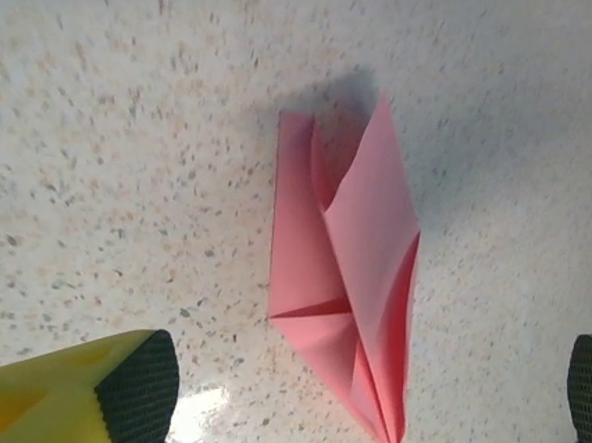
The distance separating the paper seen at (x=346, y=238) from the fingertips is 0.17 metres.
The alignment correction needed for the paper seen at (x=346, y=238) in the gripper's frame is 0.01 metres to the left and 0.08 metres down.
